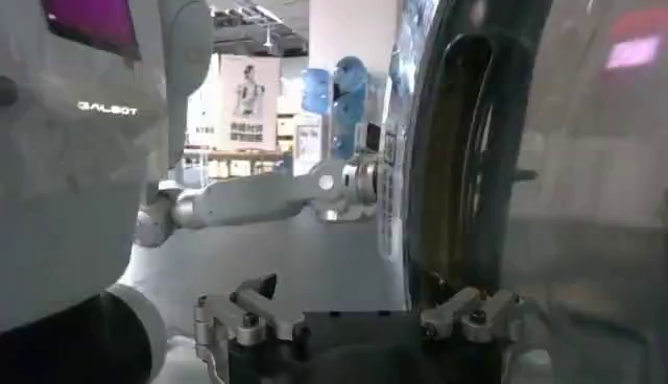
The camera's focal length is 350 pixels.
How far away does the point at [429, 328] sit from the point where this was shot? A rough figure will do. 14 centimeters
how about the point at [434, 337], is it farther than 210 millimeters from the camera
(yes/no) No
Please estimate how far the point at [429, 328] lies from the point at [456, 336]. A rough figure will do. 1 centimeter
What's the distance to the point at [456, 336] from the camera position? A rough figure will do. 13 centimeters
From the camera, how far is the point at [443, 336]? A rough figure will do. 13 centimeters
